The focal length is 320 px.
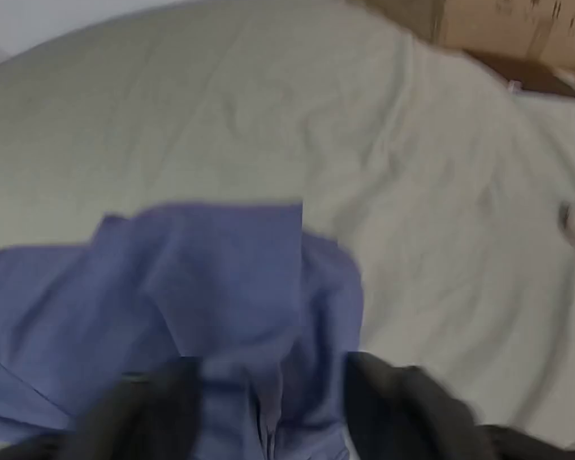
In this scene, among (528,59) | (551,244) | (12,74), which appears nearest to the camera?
(551,244)

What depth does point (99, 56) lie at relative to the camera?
54.0 cm

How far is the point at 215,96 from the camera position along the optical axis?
0.38 metres

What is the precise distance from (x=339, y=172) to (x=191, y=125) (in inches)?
7.01

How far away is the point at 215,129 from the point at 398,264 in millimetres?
235

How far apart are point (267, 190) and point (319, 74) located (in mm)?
236

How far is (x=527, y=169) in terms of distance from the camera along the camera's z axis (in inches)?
11.73

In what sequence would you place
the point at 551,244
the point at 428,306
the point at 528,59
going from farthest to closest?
the point at 528,59, the point at 551,244, the point at 428,306

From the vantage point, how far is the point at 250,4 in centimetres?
71.0

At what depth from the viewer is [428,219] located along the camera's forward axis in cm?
25.8

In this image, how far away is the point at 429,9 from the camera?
0.49 metres

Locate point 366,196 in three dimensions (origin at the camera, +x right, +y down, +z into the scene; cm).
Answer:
(6.8, -2.8, 27.3)

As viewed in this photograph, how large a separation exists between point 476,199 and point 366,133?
133 mm

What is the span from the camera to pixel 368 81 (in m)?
0.40

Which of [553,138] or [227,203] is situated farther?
[553,138]

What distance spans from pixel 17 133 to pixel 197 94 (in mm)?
311

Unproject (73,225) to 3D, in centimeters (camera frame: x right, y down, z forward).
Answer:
(-19.9, -0.3, 25.6)

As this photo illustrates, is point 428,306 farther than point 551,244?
No

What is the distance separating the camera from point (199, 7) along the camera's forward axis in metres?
0.74

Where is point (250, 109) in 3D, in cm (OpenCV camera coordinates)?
(-4.3, -14.1, 35.8)

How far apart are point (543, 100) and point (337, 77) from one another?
371mm

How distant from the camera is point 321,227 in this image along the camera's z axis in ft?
0.83

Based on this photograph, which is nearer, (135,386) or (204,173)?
(135,386)
